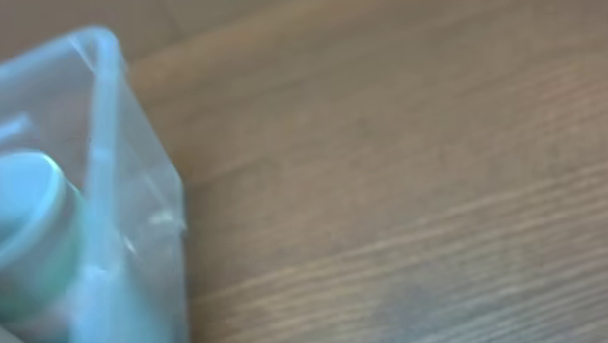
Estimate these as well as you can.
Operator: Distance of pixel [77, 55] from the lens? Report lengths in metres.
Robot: It's roughly 0.392 m from the lens.
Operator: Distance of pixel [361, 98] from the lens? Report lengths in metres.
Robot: It's roughly 0.456 m from the lens.
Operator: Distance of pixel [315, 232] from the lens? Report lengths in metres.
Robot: It's roughly 0.371 m from the lens.
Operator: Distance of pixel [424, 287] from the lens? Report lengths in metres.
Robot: It's roughly 0.314 m from the lens.
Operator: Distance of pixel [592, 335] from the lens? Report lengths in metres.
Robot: It's roughly 0.264 m from the lens.
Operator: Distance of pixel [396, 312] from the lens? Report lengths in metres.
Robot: It's roughly 0.310 m from the lens.
